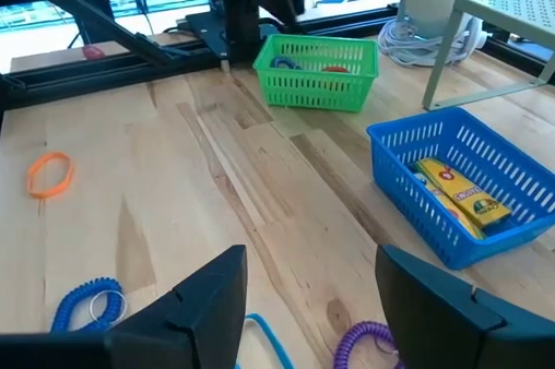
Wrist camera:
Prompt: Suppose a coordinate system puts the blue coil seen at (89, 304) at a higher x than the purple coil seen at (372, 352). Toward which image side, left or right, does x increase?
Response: Left.

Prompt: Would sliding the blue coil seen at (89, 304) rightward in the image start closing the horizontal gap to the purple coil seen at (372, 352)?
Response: Yes.

